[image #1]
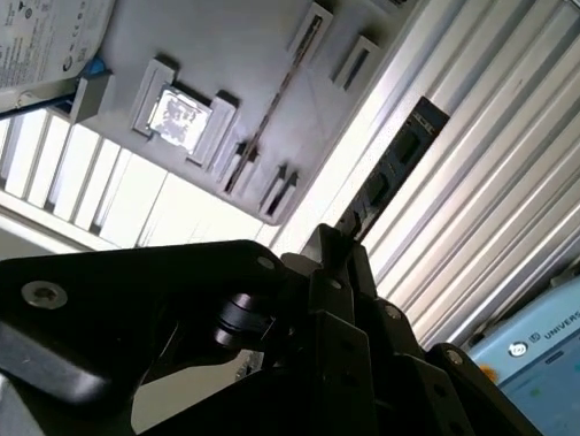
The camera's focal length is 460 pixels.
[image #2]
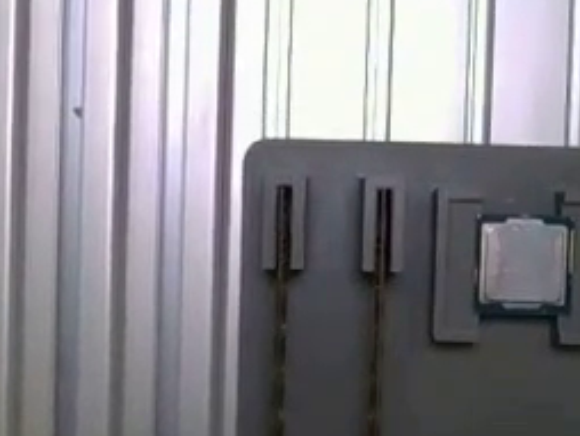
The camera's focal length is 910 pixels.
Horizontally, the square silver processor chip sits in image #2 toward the right.
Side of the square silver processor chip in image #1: left.
